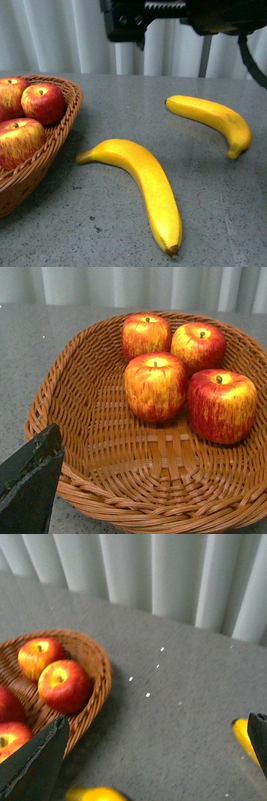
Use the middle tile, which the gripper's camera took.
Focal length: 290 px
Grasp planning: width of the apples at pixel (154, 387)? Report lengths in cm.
6.5 cm
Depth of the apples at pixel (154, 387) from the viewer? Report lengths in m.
0.272 m
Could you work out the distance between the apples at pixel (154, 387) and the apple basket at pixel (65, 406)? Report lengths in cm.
8.7 cm
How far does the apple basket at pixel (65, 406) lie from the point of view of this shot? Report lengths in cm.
27.3 cm
